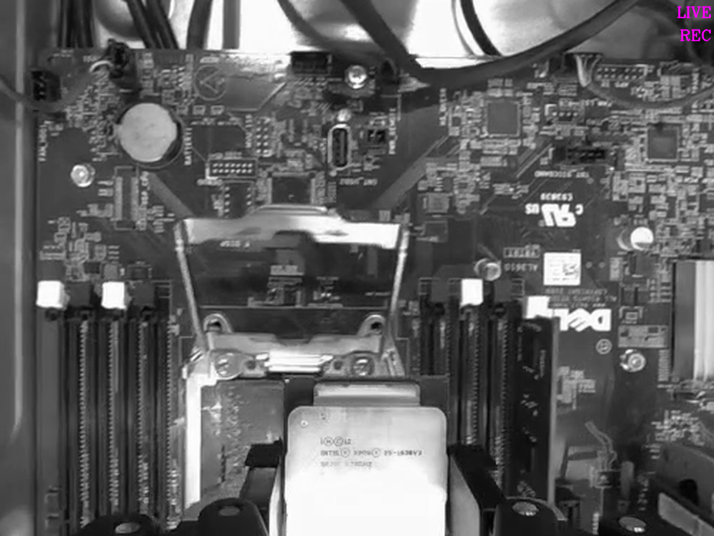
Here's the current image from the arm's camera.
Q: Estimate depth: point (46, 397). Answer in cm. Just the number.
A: 19.3
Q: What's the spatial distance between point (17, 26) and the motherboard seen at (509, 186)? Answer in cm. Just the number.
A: 17.7
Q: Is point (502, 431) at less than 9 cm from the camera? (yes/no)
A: No.
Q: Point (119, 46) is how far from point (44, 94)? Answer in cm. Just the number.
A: 3.1
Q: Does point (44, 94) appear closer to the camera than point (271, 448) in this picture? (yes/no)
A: No.
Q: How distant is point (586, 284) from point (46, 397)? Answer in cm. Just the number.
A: 19.5
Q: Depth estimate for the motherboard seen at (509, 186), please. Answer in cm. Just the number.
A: 20.2
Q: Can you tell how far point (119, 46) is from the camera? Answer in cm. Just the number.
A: 17.6
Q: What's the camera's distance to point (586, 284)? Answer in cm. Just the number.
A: 20.6
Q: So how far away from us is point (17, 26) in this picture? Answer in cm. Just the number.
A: 18.0
